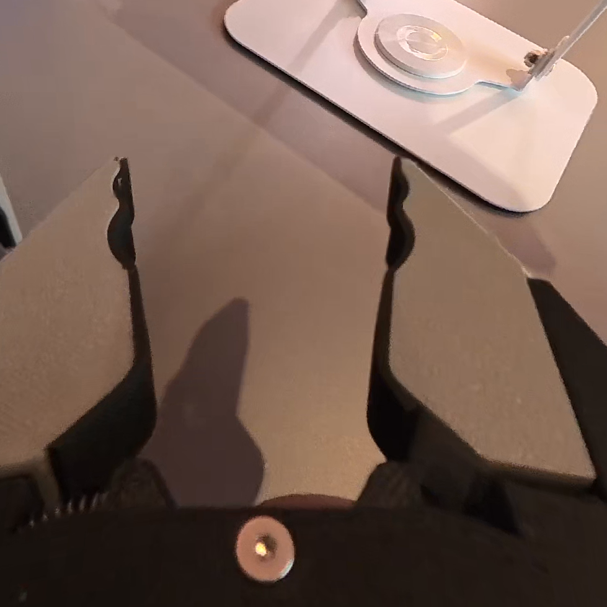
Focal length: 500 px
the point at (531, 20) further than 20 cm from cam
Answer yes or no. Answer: yes
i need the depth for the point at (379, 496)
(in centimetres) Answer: I'd estimate 6.4 cm.
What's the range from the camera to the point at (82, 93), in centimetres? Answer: Looks like 24.1 cm.
